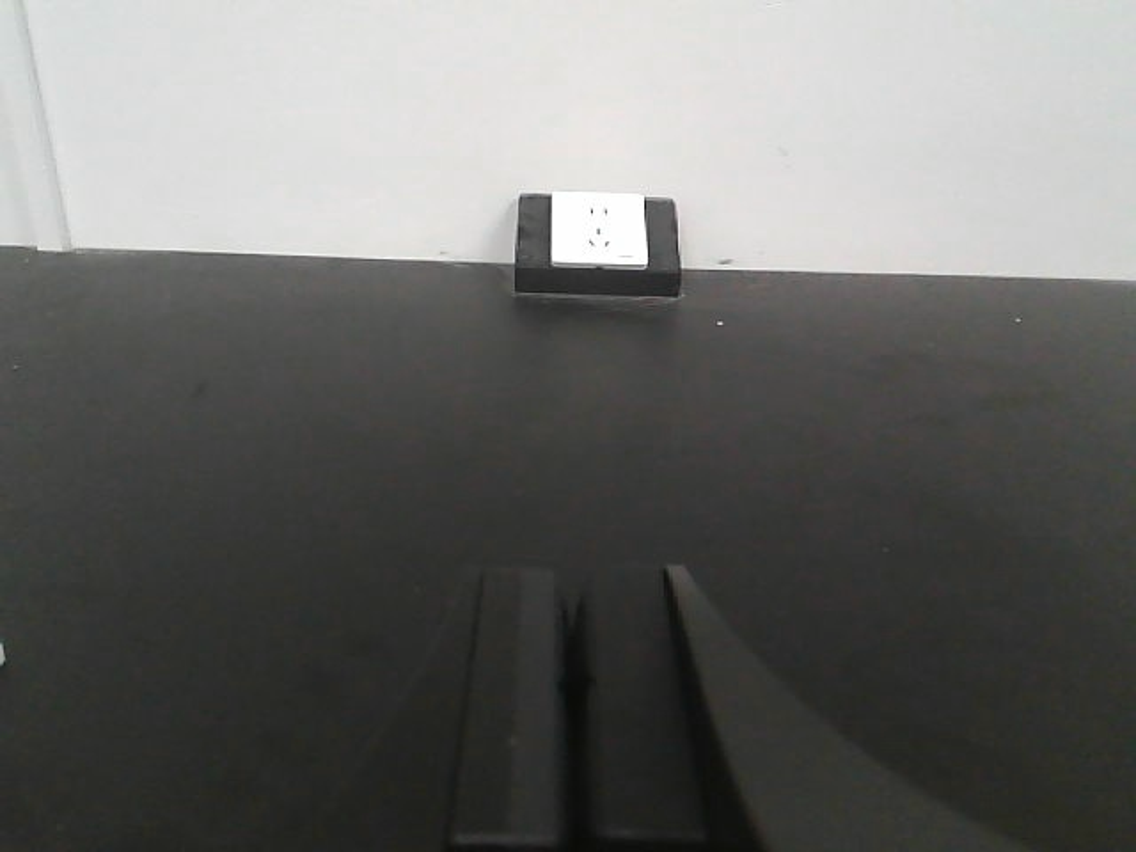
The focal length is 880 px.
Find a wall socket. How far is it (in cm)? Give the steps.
Position in the image: (597, 226)
Edges: (551, 230), (645, 230)
Apparent size = 645 − 551 = 94 px
True size ≈ 8.6 cm
Distance = focal length × true size / apparent size = 880 × 8.6 / 94 = 80.5 cm
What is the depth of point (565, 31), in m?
0.772
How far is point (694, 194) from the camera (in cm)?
83.7
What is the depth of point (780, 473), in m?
0.508
